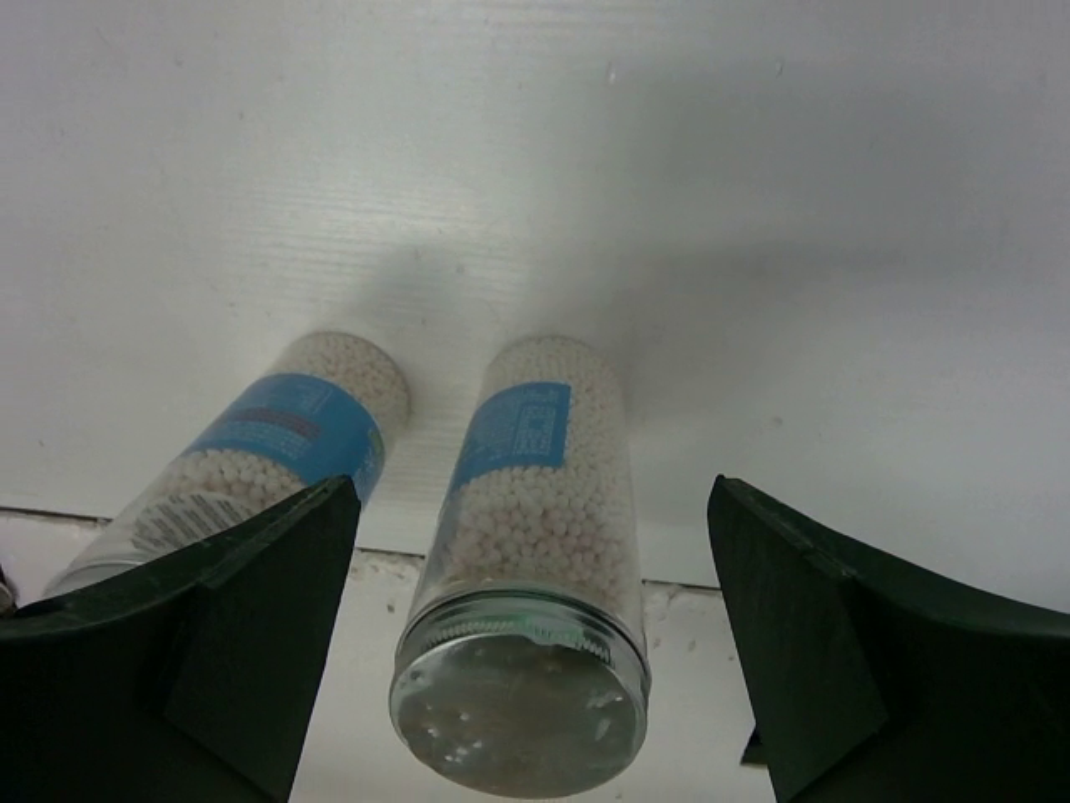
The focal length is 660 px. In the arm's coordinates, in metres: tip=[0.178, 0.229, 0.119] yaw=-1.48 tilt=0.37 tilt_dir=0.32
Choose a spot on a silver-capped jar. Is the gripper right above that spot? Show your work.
Silver-capped jar: pixel (522, 686)
Spot straight below the gripper: (559, 306)
Error right in the image ≈ 0.002 m
Error up in the image ≈ -0.027 m
Image right, in the arm's axes = (cos(yaw), sin(yaw)) = (cos(-1.48), sin(-1.48)) = (0.091, -0.996)
Image up, in the arm's axes = (-sin(yaw), cos(yaw)) = (0.996, 0.091)
Move = error right · image right + error up · image up = 0.002 · (0.091, -0.996) + (-0.027) · (0.996, 0.091) = (-0.027, -0.004) m
Target = tip + move = (0.178, 0.229) + (-0.027, -0.004) = (0.151, 0.225) m
Length of the move = √((-0.027)² + (-0.004)²) = 0.027 m
Lined up (within 0.02 m)? 0.027 ≥ 0.02, so no
